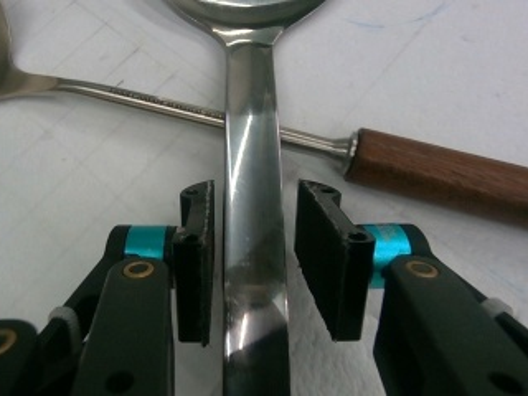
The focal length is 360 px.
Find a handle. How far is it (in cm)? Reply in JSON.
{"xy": [497, 190], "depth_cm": 10.0}
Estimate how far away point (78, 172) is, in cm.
12.6
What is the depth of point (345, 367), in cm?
10.2
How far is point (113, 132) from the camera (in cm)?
13.0
